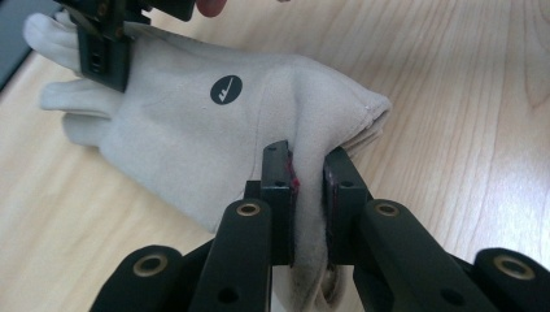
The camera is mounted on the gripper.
Taking the spot at pixel (305, 144) as the closer one, how much farther is the spot at pixel (529, 24)?

About 4.0 centimetres

Need depth of the spot at pixel (396, 130) from the camera.

About 14.3 centimetres

How much larger is the depth of the spot at pixel (492, 17) than that of the spot at pixel (428, 206)?

About 2.3 centimetres

What's the camera depth reading for the spot at pixel (419, 76)?

About 15.0 centimetres

What distance separates the spot at pixel (376, 115) from the camera?

About 10.6 centimetres

